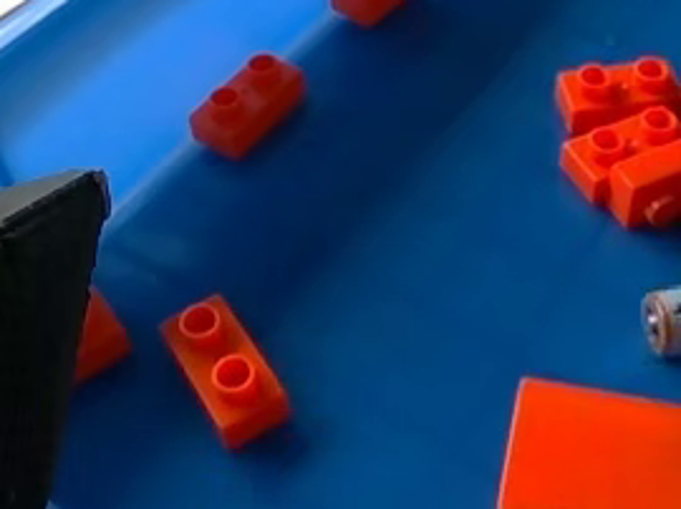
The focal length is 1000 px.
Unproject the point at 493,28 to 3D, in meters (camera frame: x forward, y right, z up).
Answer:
(0.284, 0.044, 0.066)

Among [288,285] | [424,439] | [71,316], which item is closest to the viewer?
[71,316]

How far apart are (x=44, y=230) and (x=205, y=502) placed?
0.418ft

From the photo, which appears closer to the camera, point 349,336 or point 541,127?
point 349,336

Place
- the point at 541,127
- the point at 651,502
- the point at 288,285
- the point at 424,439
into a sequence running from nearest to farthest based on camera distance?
the point at 651,502 → the point at 424,439 → the point at 288,285 → the point at 541,127

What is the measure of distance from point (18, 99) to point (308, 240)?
2.91 inches

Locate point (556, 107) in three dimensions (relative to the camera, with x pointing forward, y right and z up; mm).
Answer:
(262, 57, 39)

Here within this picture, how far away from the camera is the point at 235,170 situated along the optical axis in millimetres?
256

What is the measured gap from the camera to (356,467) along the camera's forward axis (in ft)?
0.670

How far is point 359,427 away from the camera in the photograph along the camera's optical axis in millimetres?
210

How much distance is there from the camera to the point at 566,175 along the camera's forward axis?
0.247 m

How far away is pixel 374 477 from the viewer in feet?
0.664

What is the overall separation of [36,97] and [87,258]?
13.3 cm

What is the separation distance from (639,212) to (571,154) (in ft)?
0.074

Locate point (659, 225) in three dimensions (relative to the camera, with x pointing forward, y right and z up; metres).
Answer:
(0.234, 0.074, 0.007)

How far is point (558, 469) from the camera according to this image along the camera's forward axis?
0.167 m

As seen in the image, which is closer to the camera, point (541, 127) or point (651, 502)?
point (651, 502)

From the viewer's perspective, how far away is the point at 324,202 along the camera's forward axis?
0.248 m

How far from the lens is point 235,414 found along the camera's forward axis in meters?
0.202

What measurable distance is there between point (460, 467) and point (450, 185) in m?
0.075

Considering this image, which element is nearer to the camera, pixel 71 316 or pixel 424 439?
pixel 71 316

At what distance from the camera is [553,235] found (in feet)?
0.775

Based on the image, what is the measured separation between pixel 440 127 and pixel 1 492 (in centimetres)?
19.9
